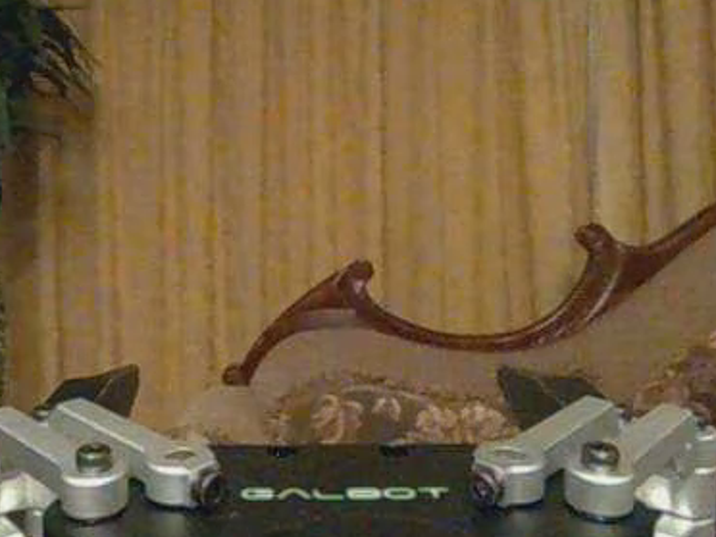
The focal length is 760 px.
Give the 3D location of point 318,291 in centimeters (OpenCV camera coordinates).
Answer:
(-10.0, 5.5, 187.7)

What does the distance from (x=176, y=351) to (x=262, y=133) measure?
75.9cm

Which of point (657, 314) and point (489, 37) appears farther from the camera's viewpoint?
point (489, 37)

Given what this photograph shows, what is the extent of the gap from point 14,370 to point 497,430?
1.612 meters

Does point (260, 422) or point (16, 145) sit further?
point (16, 145)

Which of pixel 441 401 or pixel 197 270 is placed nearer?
pixel 441 401

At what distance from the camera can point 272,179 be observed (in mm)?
2375

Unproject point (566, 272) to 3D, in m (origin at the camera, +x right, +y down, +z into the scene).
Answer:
(0.622, 0.007, 2.356)

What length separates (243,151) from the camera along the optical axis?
93.10 inches

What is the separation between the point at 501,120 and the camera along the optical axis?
2348 mm

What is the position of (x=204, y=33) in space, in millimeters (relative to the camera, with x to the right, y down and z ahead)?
(-486, -747, 2322)

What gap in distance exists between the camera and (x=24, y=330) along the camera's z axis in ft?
7.865

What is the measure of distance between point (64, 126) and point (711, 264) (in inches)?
74.22

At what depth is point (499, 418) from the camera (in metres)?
1.635

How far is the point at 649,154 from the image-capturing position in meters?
2.334

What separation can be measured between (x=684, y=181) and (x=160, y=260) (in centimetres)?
162.8

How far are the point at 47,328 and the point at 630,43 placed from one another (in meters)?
2.028

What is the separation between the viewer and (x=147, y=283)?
241.5cm

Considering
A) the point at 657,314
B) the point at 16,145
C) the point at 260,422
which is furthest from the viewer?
the point at 16,145

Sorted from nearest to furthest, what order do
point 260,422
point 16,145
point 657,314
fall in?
point 260,422 < point 657,314 < point 16,145

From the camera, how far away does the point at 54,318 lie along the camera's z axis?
2.397 m

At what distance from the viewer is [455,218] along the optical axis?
2388mm

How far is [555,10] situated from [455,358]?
1155 millimetres
